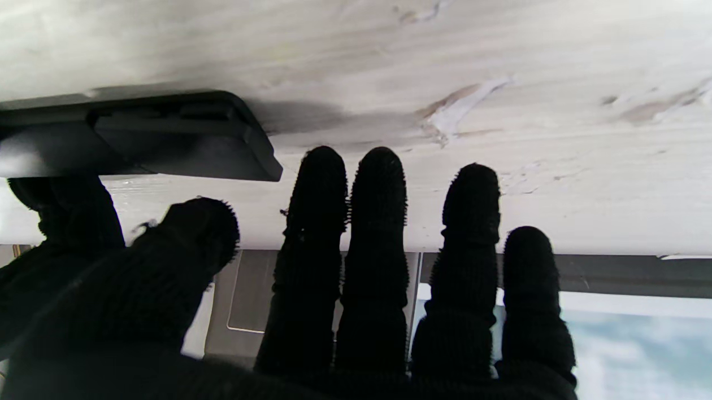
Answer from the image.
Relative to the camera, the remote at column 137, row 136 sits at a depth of 111 millimetres.
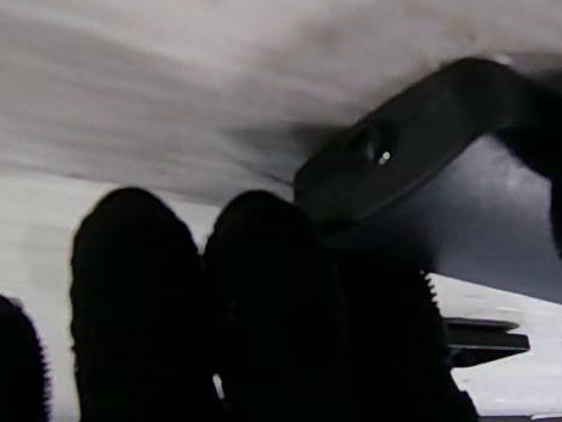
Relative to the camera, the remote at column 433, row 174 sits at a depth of 82 millimetres.
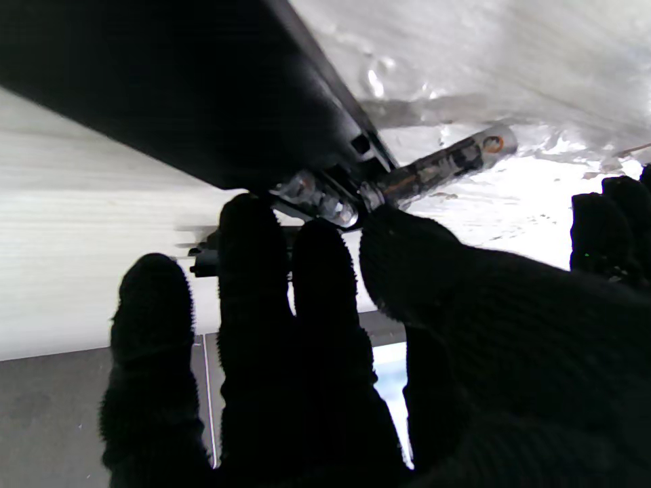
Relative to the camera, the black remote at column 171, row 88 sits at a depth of 68 millimetres.
